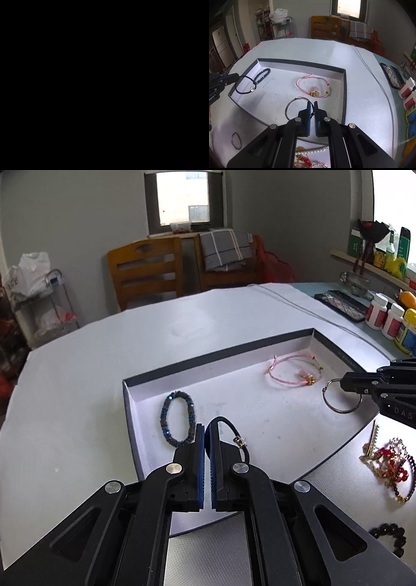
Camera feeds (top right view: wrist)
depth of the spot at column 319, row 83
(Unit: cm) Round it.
20 cm from the camera.
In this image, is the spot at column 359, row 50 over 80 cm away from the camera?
Nope.
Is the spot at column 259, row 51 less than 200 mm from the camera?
Nope.
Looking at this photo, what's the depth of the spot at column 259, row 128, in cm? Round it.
I'd say 13 cm.
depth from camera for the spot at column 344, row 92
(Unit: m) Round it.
The depth is 0.15 m.
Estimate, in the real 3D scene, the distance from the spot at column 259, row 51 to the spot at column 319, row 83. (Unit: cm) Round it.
Approximately 41 cm.
